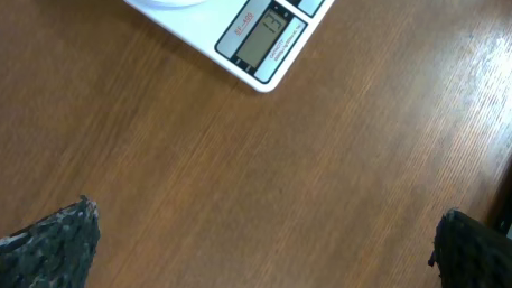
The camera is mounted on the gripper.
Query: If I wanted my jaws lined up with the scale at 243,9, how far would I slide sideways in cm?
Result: Left: 2.5 cm.
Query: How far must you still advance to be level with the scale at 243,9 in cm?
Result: Approx. 24.8 cm.
